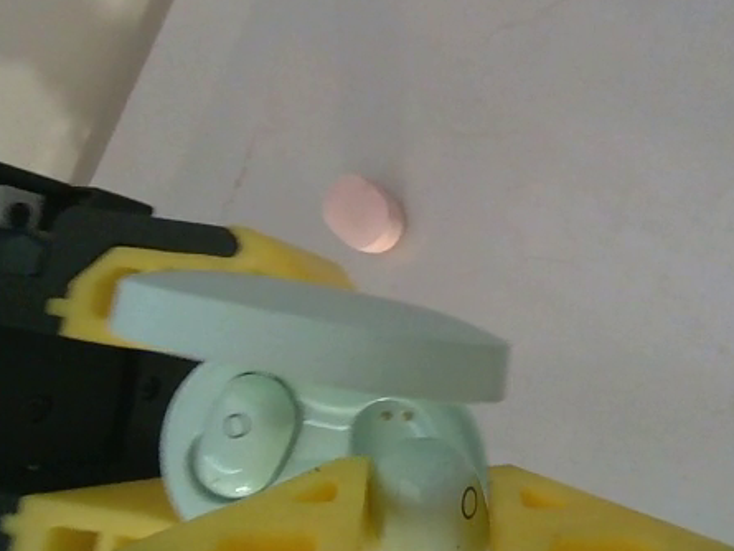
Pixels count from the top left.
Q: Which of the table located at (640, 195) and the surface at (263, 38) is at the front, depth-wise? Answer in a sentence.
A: Checking the table located at (640, 195) against the surface at (263, 38), the one with less depth is the table located at (640, 195).
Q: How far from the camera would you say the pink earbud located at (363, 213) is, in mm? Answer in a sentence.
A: The depth of the pink earbud located at (363, 213) is 416 mm.
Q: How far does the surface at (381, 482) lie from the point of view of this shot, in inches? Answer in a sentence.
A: The surface at (381, 482) has a depth from the camera of 3 in.
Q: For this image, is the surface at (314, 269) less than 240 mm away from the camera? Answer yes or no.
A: Yes
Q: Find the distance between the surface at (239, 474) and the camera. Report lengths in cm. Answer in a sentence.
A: The camera sees the surface at (239, 474) at a depth of 11 cm.
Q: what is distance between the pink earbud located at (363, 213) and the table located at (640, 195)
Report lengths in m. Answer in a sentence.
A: The Euclidean distance from the pink earbud located at (363, 213) to the table located at (640, 195) measures 0.17 m.
